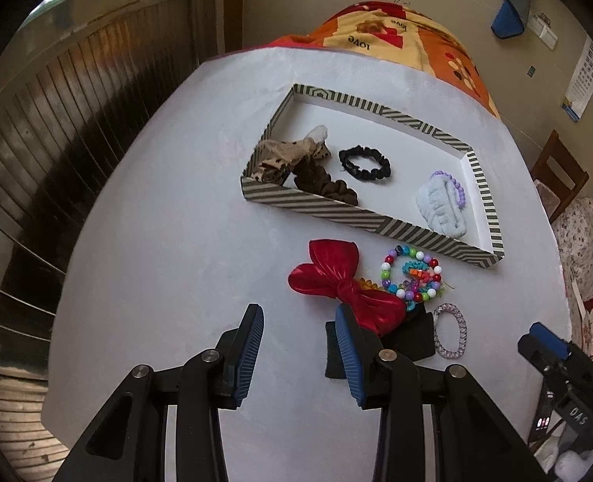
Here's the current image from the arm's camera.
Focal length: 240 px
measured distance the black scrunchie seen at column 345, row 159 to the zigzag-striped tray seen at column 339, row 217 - 8.8 centimetres
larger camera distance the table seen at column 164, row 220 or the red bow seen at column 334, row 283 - The table
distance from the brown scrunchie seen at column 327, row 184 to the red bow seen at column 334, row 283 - 10.6 centimetres
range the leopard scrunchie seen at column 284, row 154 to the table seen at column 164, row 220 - 14.4 centimetres
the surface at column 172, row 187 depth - 24.9 centimetres
